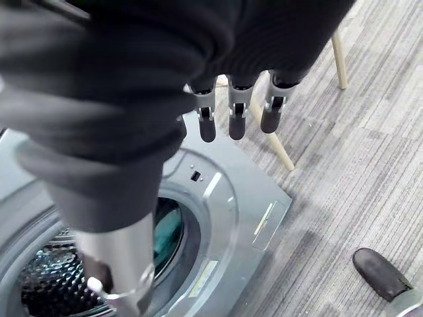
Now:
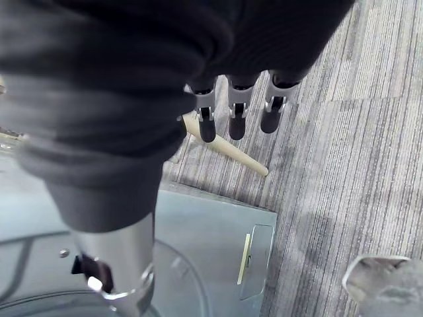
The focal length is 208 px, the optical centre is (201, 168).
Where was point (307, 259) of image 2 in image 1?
[305, 238]
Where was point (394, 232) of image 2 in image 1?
[377, 234]
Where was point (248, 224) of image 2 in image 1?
[274, 196]
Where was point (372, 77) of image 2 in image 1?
[400, 119]
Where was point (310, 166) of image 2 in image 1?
[329, 173]
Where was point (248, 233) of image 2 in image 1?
[271, 203]
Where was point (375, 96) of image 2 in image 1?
[397, 134]
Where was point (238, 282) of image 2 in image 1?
[255, 233]
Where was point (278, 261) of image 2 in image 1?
[282, 234]
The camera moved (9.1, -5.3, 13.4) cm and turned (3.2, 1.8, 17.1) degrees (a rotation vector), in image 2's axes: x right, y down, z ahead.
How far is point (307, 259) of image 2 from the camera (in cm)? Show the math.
Match in image 1: (305, 238)
Lens distortion: small
Corrected for the turn = (305, 238) rotated by (-3.2, -1.8, -17.1) degrees = (316, 217)
Disparity in y = 217 - 259 = -42 px
Pixels from centre = 217 - 168 = 49 px
Depth = (focal length * move down - pixels from centre * move ahead) / disparity = (208 * (-5.3) - 49 * 13.4) / (-42) = (-1102.4 - 656.6) / (-42) = -1759 / (-42) = 41.9 cm
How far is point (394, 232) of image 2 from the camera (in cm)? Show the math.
Match in image 1: (377, 234)
Lens distortion: small
Corrected for the turn = (377, 234) rotated by (-3.2, -1.8, -17.1) degrees = (381, 191)
Disparity in y = 191 - 232 = -41 px
Pixels from centre = 191 - 168 = 23 px
Depth = (focal length * move down - pixels from centre * move ahead) / disparity = (208 * (-5.3) - 23 * 13.4) / (-41) = (-1102.4 - 308.2) / (-41) = -1410.6 / (-41) = 34.4 cm
